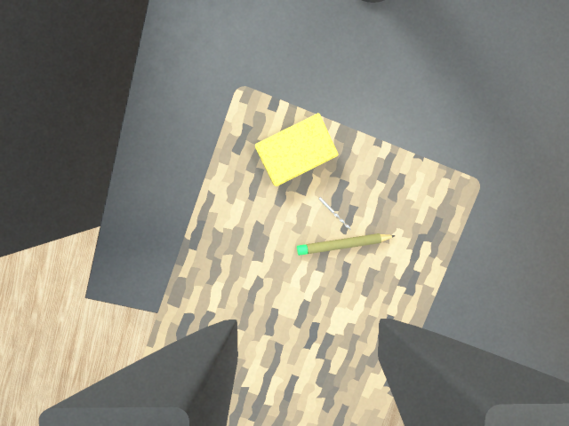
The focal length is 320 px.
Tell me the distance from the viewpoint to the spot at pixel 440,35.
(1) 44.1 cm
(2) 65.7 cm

1

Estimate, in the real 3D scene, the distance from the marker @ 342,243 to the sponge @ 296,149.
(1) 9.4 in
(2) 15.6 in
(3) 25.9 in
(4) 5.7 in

4

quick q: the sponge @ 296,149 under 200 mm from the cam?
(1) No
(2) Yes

1

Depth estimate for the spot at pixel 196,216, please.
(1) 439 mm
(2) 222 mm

1

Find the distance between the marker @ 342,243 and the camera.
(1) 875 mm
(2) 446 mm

2

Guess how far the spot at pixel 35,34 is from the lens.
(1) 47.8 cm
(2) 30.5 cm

1

